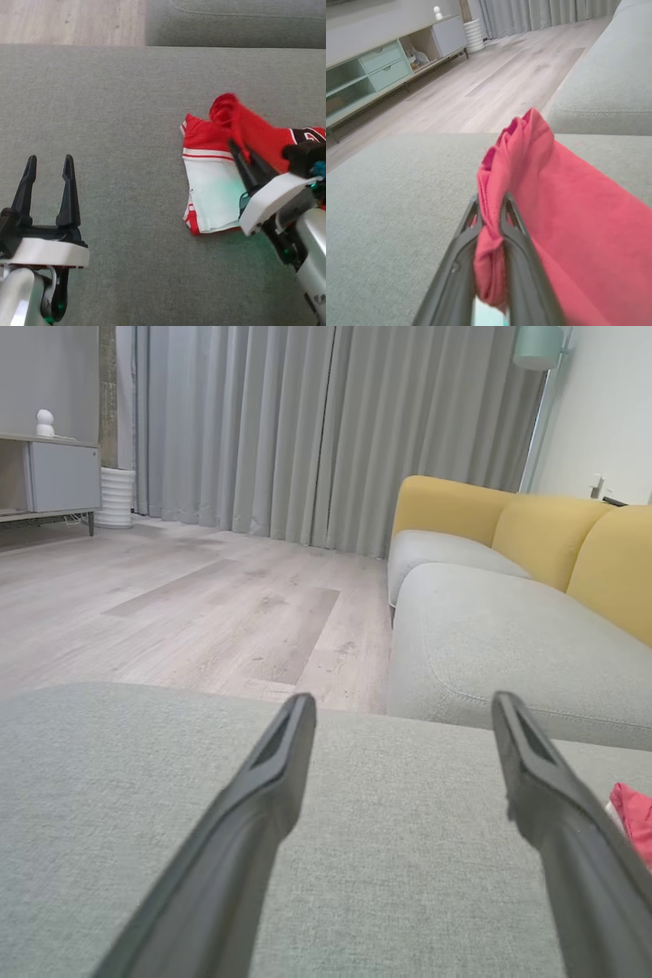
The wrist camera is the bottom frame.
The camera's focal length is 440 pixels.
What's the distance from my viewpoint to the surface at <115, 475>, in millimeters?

2934 mm.

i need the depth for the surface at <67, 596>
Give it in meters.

1.75 m.

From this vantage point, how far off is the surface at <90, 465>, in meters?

2.61 m.

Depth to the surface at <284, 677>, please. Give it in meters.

1.33 m.

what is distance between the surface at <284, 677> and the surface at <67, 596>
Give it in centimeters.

94 cm.

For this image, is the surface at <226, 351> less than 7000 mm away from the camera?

Yep.

